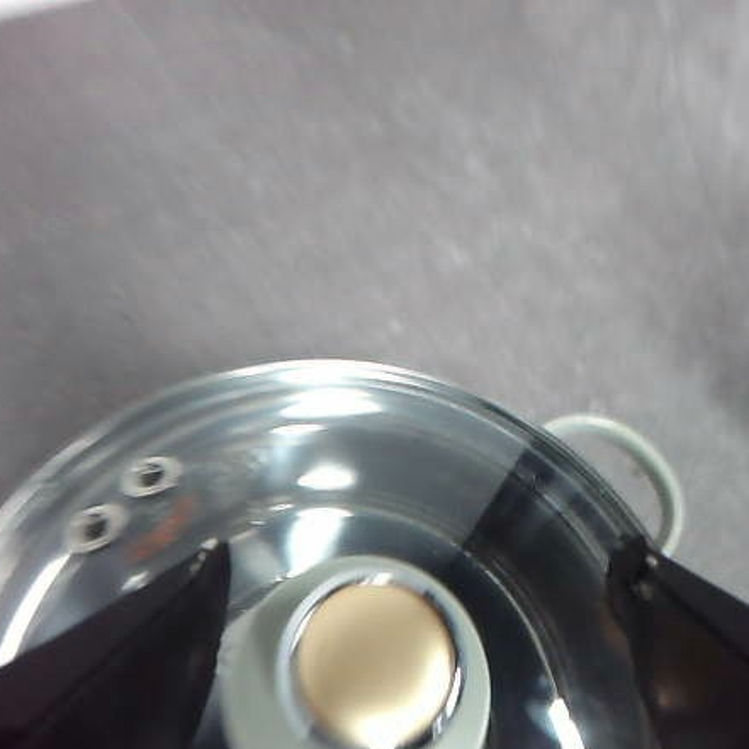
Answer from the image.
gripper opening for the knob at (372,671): 39 millimetres
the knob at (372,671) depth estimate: 186 millimetres
